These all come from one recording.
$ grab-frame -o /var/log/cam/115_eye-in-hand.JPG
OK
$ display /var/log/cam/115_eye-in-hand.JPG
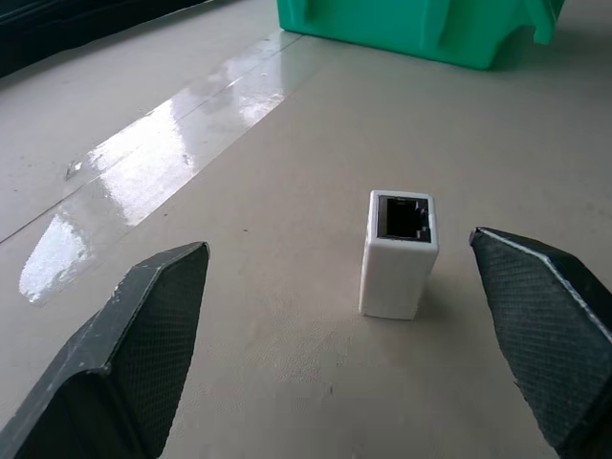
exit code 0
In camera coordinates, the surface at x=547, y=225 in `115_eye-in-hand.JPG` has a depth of 13.9 cm.
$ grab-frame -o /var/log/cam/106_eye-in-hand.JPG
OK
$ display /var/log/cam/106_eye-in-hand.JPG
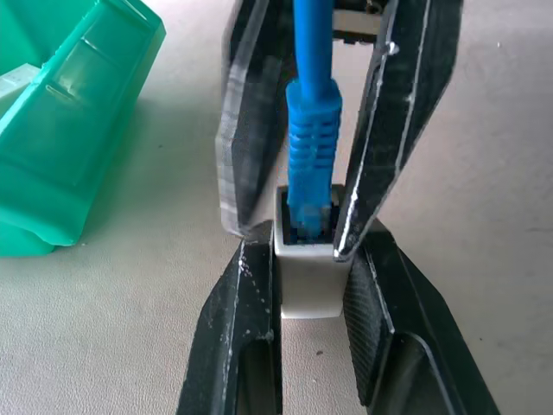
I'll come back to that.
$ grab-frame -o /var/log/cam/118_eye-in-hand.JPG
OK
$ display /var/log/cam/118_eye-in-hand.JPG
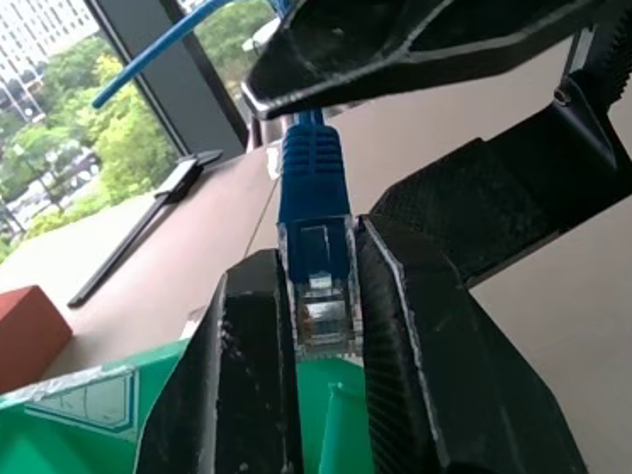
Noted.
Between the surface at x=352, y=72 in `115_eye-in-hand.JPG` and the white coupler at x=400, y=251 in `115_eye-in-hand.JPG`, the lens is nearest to the white coupler at x=400, y=251 in `115_eye-in-hand.JPG`.
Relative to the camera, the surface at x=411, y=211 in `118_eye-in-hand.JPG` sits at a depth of 15.0 cm.
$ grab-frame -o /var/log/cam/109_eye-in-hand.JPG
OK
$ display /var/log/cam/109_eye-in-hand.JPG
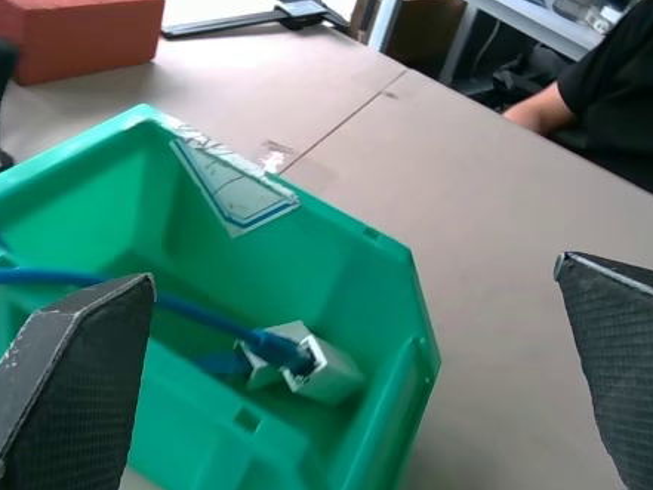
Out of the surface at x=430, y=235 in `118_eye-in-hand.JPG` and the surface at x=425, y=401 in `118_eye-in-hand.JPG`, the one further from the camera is the surface at x=430, y=235 in `118_eye-in-hand.JPG`.
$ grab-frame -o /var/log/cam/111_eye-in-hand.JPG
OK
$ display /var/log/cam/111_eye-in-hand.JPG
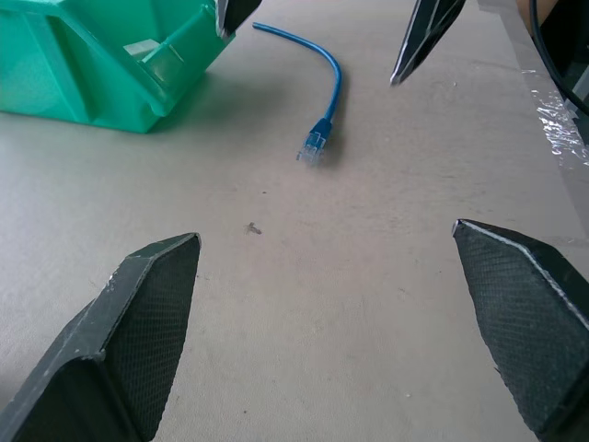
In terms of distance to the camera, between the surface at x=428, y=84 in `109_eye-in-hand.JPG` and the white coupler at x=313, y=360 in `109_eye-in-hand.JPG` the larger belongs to the surface at x=428, y=84 in `109_eye-in-hand.JPG`.
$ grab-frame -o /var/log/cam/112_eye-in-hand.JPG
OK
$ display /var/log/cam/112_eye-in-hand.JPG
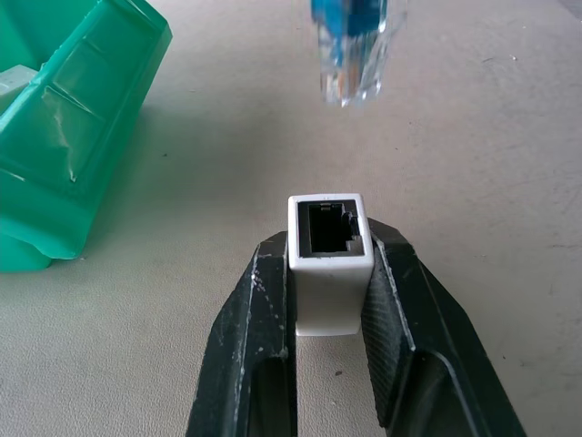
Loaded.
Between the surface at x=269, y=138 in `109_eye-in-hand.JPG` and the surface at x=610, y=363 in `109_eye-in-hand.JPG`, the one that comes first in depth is the surface at x=610, y=363 in `109_eye-in-hand.JPG`.
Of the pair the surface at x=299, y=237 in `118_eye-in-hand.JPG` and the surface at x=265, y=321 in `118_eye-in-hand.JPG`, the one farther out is the surface at x=299, y=237 in `118_eye-in-hand.JPG`.
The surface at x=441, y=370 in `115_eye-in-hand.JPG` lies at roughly 10.4 cm from the camera.
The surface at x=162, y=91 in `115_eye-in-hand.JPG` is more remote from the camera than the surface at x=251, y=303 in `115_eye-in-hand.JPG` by 11.1 cm.
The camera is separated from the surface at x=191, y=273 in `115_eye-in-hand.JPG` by 8.8 cm.
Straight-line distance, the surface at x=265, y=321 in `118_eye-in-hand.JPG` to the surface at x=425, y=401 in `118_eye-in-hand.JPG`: 1.9 cm.
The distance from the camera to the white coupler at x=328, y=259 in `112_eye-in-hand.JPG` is 7.6 cm.
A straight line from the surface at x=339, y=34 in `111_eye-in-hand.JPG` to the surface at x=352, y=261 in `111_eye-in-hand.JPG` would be 26.8 cm long.
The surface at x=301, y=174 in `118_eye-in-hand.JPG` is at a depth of 10.9 cm.
